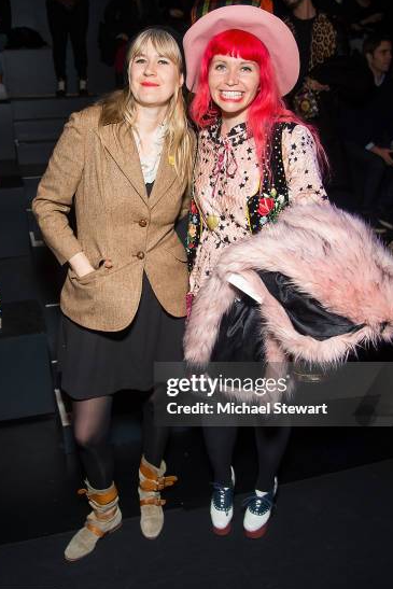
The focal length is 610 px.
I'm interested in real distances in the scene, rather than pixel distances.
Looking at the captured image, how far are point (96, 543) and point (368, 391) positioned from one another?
1307 mm

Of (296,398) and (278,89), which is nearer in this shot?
(278,89)

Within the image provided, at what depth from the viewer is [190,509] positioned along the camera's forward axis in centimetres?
212

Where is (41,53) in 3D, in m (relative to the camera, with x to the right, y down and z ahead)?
(-1.45, -2.26, 5.74)

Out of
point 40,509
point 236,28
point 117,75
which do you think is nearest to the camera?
point 236,28

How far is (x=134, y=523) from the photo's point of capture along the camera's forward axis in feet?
6.75

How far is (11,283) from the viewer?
3.69 metres

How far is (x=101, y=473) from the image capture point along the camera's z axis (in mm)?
1942

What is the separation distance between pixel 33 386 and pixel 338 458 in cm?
128

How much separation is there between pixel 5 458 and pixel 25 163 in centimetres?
341

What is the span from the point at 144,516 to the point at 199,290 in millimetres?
808

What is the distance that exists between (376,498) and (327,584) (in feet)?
1.44

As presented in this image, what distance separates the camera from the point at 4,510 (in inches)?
85.4

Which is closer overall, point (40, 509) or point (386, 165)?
point (40, 509)

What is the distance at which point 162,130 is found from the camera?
5.74 ft

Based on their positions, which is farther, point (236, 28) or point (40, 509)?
point (40, 509)

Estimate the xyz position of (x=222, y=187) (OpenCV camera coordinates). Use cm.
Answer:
(7, -31, 177)

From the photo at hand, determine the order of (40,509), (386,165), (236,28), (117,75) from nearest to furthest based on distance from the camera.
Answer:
(236,28) → (40,509) → (386,165) → (117,75)

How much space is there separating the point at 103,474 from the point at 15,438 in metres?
0.76

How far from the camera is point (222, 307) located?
1.71 m

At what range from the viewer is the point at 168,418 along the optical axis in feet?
6.72

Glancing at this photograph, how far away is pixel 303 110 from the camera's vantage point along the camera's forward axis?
3.50 metres

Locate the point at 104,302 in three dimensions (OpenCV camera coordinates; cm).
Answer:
(-26, 2, 174)
